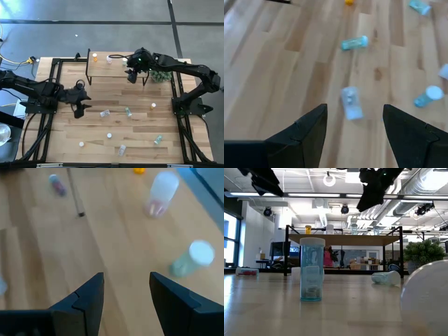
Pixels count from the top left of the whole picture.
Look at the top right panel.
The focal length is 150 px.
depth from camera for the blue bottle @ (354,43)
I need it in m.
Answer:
0.374
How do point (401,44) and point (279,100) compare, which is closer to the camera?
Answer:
point (279,100)
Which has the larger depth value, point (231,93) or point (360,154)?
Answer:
point (231,93)
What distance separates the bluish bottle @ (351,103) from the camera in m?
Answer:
0.296
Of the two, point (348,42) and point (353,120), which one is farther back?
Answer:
point (348,42)
